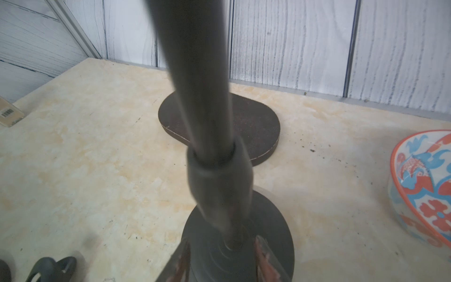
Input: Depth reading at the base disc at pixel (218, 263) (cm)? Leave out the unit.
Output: 14.0
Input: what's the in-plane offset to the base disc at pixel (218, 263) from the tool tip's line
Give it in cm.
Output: left 0.5 and down 5.8
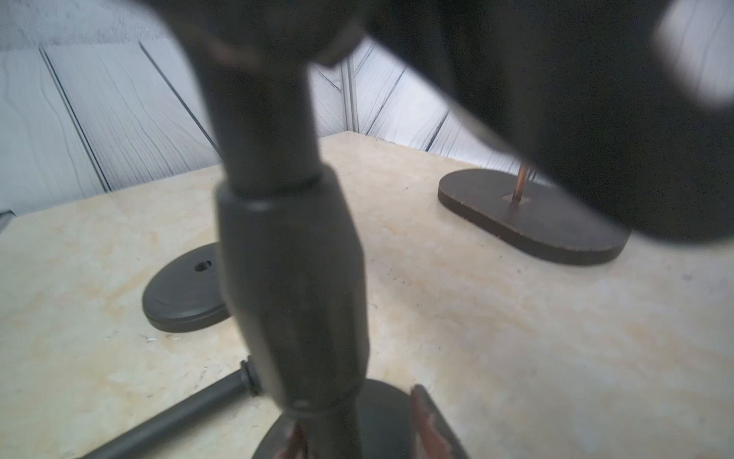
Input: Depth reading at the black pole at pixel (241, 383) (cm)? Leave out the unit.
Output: 16.3
